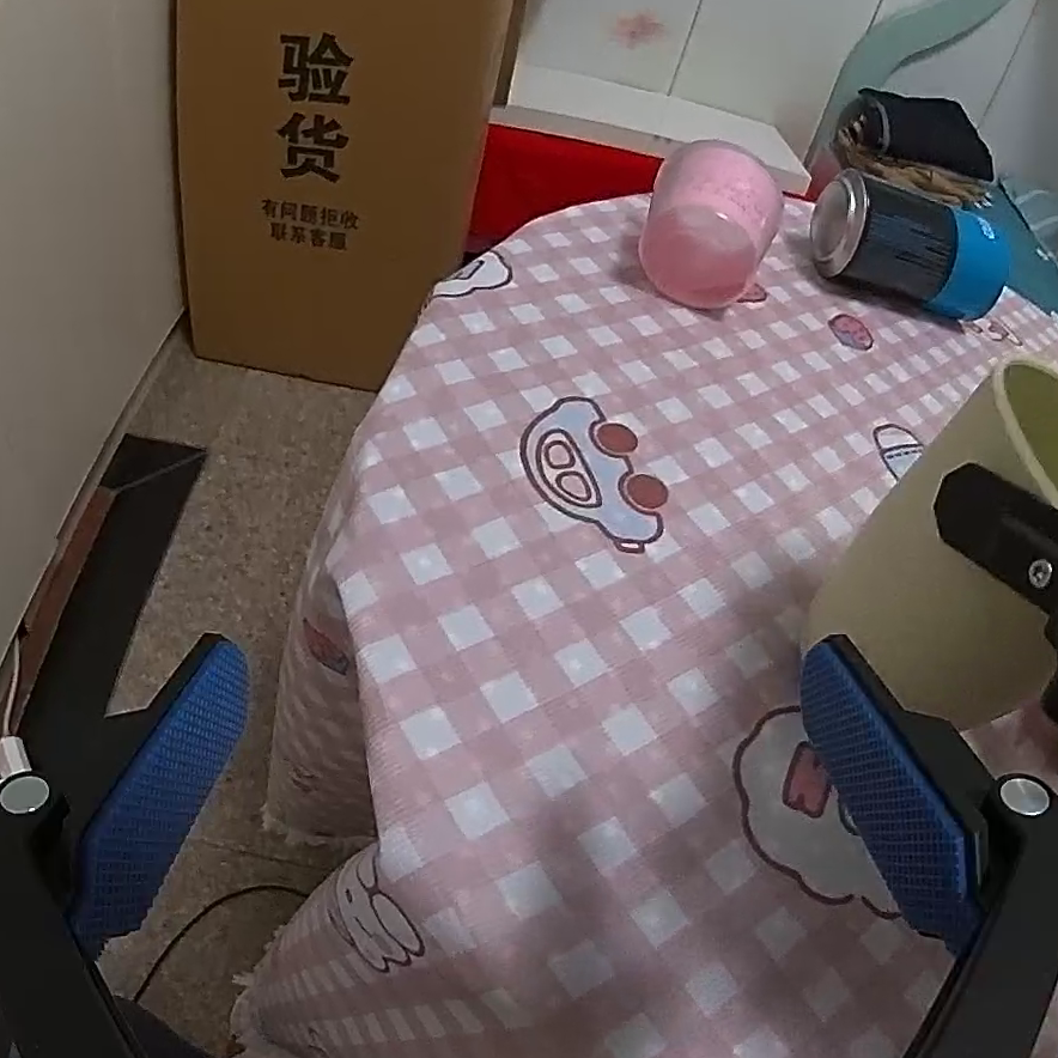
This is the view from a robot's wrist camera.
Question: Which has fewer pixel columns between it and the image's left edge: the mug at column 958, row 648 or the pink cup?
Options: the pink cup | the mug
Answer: the pink cup

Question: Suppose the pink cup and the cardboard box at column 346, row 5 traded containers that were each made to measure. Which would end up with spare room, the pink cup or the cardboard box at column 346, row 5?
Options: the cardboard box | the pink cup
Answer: the pink cup

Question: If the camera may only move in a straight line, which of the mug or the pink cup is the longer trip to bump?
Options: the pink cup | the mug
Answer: the pink cup

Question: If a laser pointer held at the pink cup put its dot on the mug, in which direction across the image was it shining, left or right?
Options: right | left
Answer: right

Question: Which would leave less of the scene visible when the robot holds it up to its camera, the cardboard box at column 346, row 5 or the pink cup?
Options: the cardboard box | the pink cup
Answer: the cardboard box

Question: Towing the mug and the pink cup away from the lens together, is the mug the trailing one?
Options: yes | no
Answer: yes

